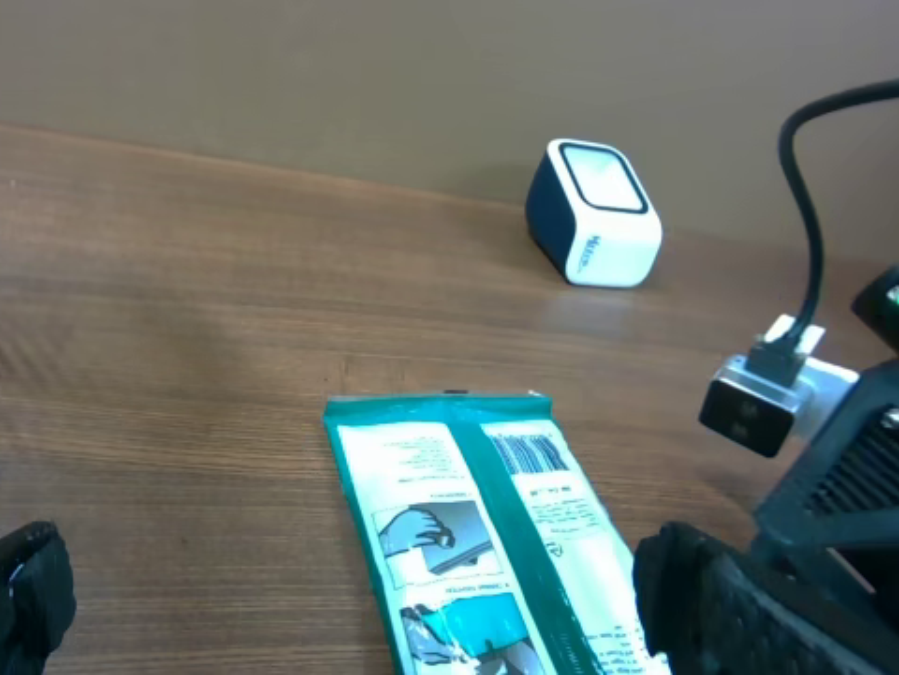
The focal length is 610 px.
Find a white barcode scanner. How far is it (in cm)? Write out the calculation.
Position in the image: (592, 216)
Edges: (527, 212), (654, 212)
Size in the image = 654 − 527 = 127 px
Physical size ≈ 11.1 cm
Depth = focal length × physical size / size in the image = 610 × 11.1 / 127 = 53.3 cm
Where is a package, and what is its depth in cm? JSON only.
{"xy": [497, 552], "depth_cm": 28.3}
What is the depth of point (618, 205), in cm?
52.2
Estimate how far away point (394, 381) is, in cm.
38.0
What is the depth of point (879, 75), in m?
0.603
